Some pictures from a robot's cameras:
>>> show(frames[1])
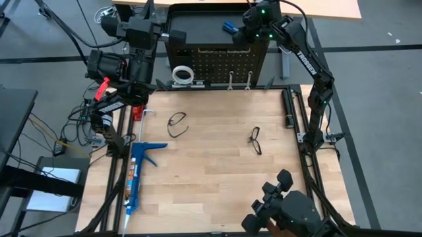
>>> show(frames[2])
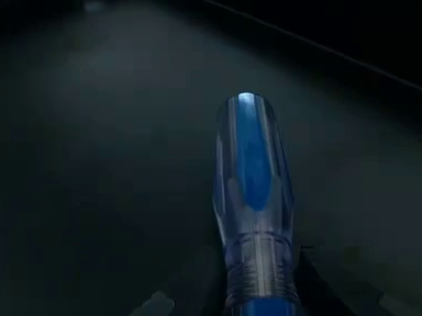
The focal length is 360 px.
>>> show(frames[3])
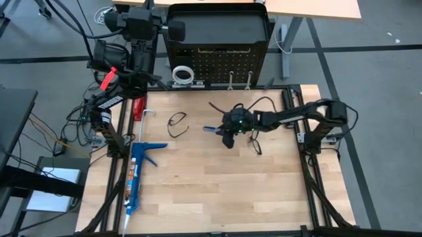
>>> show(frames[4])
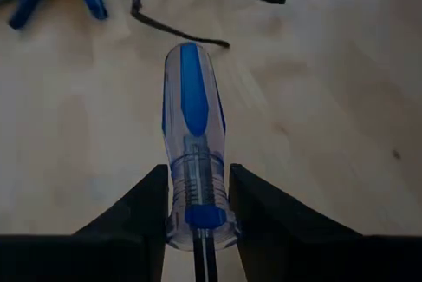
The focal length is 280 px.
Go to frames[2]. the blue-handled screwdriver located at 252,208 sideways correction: 3 millimetres left
